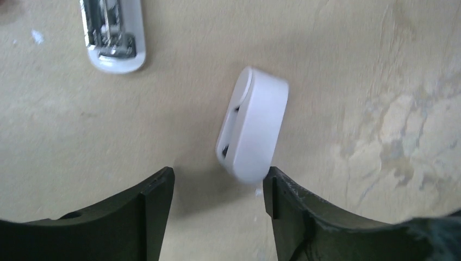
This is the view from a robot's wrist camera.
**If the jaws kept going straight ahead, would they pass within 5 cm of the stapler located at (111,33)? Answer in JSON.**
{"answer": false}

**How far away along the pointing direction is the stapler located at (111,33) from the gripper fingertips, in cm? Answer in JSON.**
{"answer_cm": 2.8}

